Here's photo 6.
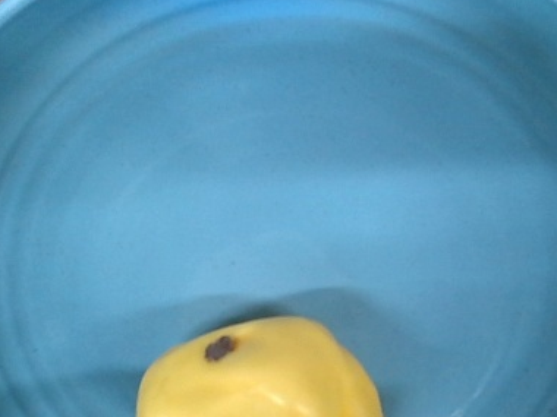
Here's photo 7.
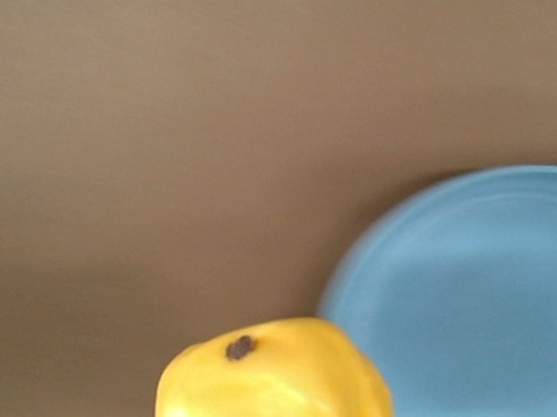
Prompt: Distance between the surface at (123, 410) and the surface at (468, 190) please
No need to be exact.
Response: 22 centimetres

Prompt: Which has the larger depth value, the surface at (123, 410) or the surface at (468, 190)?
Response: the surface at (123, 410)

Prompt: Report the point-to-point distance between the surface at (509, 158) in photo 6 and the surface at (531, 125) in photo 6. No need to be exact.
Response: 1 centimetre

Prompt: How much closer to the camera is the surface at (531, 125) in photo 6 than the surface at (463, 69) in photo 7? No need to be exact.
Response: 13 centimetres

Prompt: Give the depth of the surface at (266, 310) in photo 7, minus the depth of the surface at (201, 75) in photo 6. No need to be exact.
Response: 17 centimetres

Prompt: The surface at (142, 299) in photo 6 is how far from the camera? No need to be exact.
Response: 15 centimetres

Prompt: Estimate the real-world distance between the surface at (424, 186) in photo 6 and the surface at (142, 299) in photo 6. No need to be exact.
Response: 8 centimetres

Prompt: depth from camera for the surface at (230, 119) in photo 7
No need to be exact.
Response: 28 centimetres

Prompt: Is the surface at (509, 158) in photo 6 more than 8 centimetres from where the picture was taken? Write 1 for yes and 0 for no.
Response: 1

